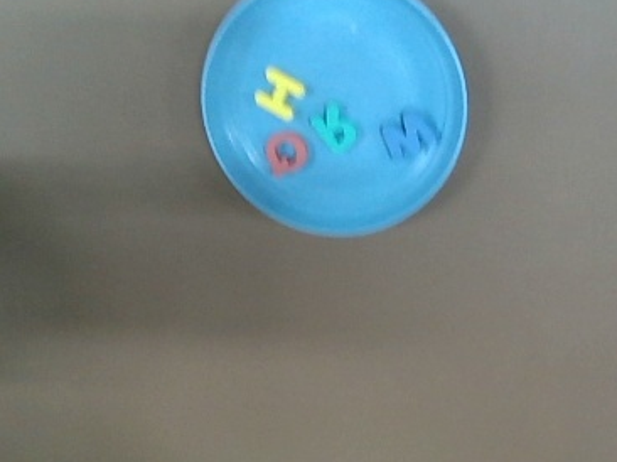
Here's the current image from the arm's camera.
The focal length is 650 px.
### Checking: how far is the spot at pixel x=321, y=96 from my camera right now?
50.6 centimetres

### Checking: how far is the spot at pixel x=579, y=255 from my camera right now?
52.3 centimetres

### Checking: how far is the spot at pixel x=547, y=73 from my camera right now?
47.3 centimetres

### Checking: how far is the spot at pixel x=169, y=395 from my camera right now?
64.6 centimetres

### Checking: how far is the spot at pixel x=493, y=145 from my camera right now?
50.1 centimetres

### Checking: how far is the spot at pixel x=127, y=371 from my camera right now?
64.3 centimetres

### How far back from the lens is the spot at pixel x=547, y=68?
47.2 centimetres

